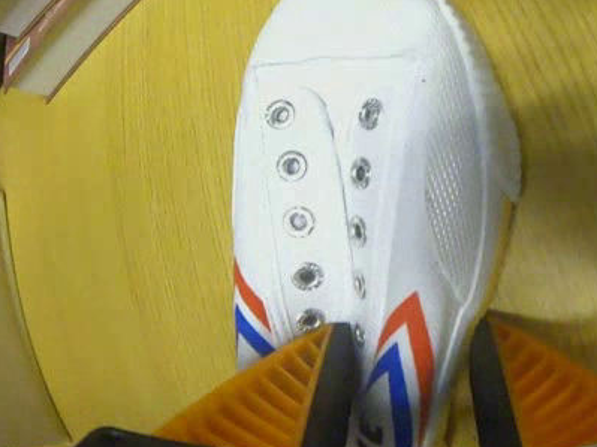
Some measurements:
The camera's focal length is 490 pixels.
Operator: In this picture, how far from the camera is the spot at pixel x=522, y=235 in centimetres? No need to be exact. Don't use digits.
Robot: fifteen centimetres
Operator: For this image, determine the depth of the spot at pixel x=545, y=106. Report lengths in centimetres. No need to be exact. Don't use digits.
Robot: fifteen centimetres
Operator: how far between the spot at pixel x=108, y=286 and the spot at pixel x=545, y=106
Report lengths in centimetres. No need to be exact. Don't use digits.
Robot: twenty-seven centimetres
